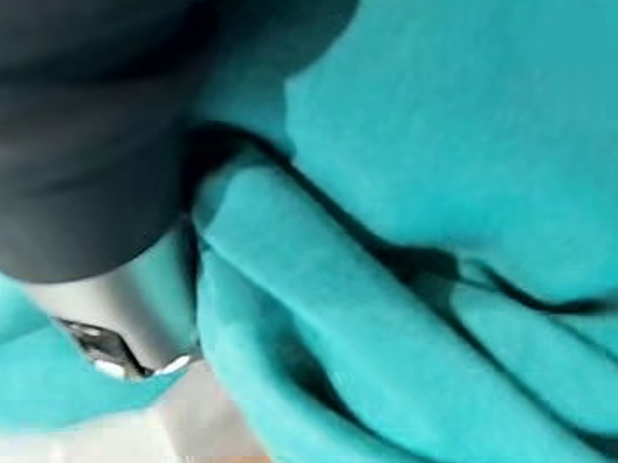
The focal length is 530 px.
What distance is pixel (6, 226) from the camera at?

7.3 cm.

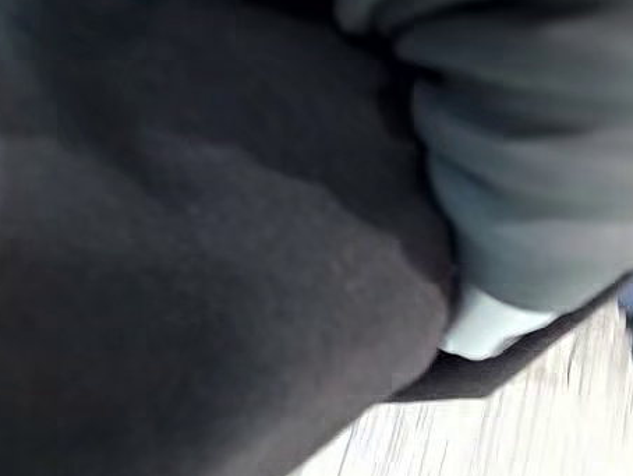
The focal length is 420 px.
What distance is pixel (498, 217) from the camera at?

6.7 cm.

